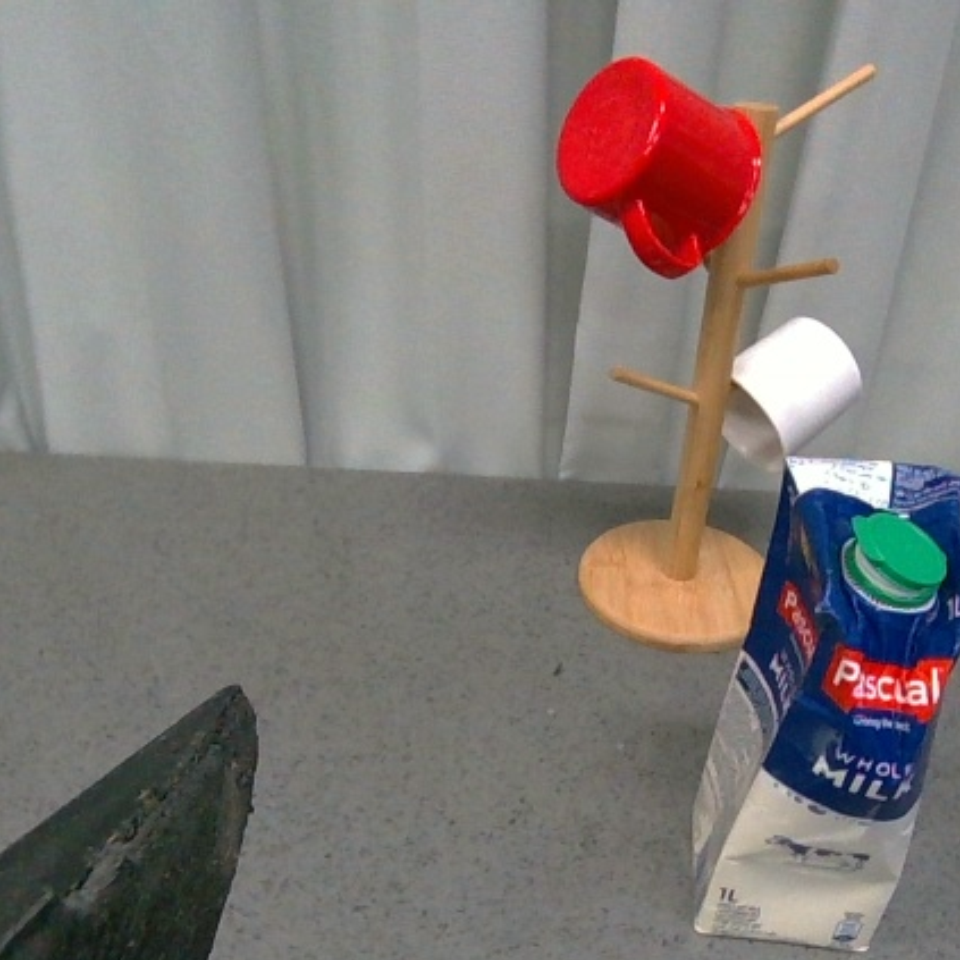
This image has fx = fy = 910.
**Question:** Trimming the image from the top edge downward, which of the red mug or the cup stays visible longer?
**Answer:** the cup

**Question:** If you slide a sheet of paper up over the printed photo from its bottom edge, which of the red mug or the cup gets hidden first?
**Answer:** the cup

**Question:** If a printed copy of the photo were rotated by 180 degrees once, where would the red mug be, left or right?
**Answer:** left

